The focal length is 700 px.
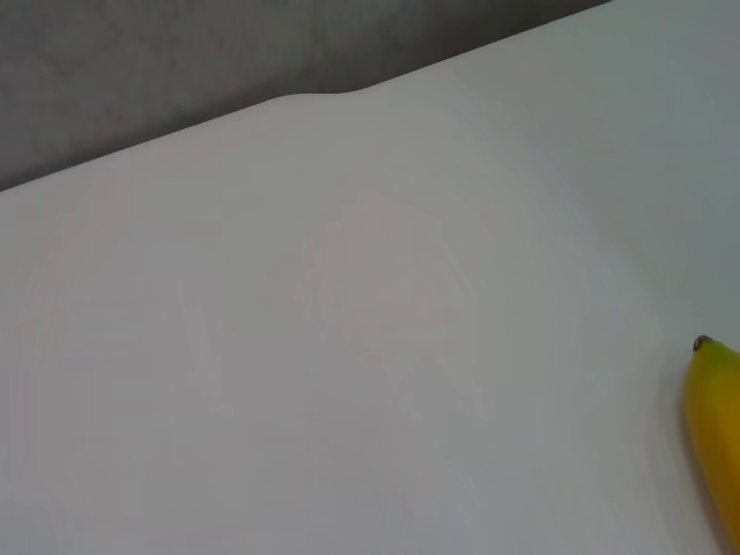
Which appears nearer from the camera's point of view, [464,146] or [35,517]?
[35,517]

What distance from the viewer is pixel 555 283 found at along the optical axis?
0.339m

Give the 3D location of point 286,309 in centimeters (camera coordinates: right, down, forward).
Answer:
(-3.8, 1.4, 35.3)

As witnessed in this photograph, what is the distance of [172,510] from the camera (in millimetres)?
291

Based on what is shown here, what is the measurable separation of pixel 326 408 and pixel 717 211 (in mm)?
217

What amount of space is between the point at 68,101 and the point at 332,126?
0.166 metres

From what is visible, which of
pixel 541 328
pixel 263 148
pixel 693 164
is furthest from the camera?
pixel 263 148

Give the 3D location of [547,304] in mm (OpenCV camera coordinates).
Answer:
(87, 11, 332)

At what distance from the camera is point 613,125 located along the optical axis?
1.335 feet

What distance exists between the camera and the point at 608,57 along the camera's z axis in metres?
0.450

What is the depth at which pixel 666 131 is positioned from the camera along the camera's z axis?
0.398 m

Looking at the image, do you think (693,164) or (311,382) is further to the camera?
(693,164)

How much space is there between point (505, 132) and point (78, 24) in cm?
25.8

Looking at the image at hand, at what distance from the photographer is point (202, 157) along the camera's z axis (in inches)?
17.55

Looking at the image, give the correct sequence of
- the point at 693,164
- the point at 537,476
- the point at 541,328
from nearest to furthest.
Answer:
the point at 537,476 → the point at 541,328 → the point at 693,164

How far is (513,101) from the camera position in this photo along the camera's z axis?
435mm

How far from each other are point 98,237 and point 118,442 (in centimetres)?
14.2

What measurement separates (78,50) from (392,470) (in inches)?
12.34

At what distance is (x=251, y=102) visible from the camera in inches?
19.31

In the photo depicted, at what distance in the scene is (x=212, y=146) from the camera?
17.83 inches

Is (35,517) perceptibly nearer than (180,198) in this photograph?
Yes

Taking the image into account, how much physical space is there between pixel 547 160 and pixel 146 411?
25.0cm

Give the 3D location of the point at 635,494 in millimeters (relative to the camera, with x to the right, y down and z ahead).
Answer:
(104, 81, 270)
